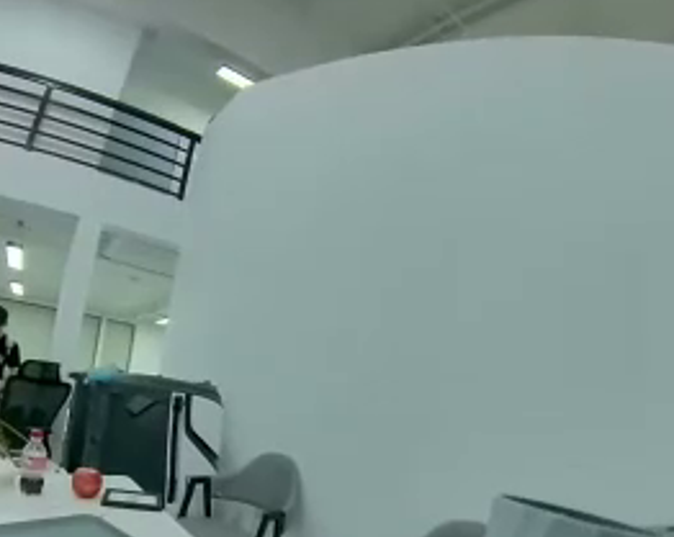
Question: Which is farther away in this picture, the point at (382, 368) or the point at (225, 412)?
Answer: the point at (225, 412)

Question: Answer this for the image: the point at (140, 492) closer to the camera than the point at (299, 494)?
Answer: yep

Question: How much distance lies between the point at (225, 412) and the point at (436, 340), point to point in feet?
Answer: about 4.4 feet

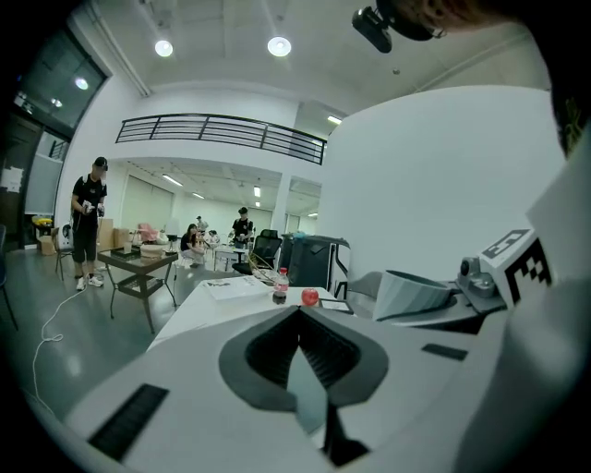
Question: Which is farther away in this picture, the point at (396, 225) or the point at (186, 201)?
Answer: the point at (186, 201)

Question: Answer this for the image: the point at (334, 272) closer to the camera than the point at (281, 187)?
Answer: yep

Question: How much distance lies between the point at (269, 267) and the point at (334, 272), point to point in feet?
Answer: about 3.2 feet

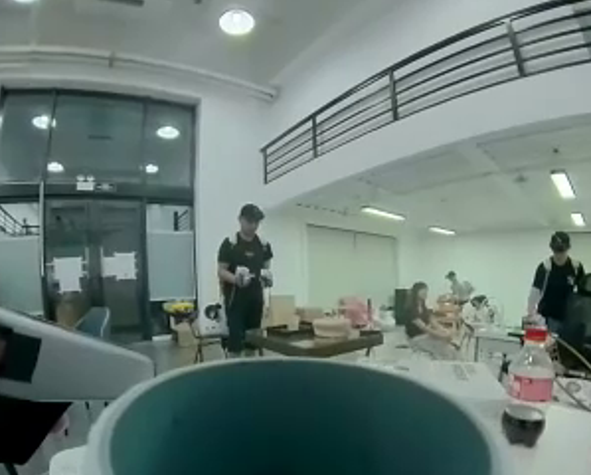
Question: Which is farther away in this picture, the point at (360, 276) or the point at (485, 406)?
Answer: the point at (360, 276)

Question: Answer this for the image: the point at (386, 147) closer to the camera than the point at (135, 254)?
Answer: yep

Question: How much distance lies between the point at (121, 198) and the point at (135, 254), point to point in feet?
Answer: about 3.3 feet

